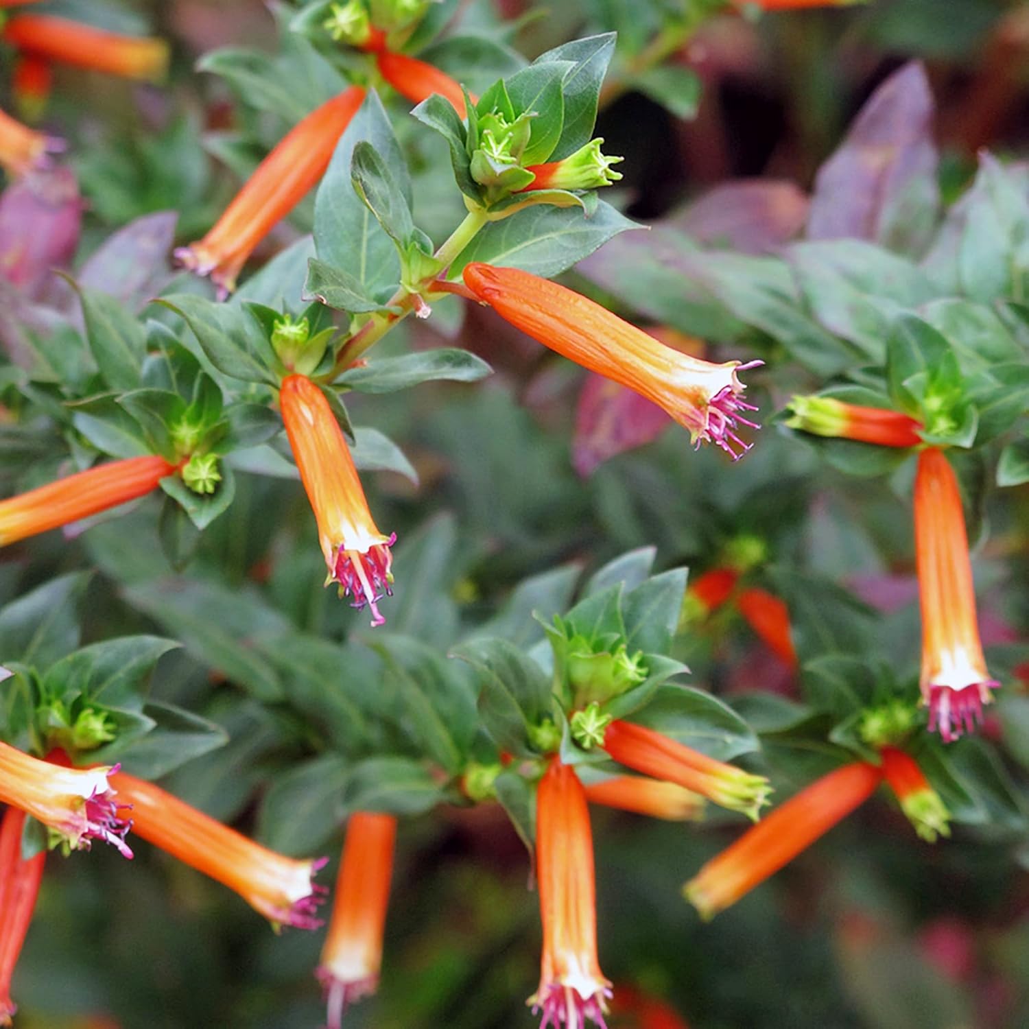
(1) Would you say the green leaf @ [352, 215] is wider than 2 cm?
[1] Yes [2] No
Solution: [2] No
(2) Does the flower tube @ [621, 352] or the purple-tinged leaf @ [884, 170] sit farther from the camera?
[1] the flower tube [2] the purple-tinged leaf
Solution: [2] the purple-tinged leaf
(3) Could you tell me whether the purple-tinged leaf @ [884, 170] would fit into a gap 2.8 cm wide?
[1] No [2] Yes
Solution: [2] Yes
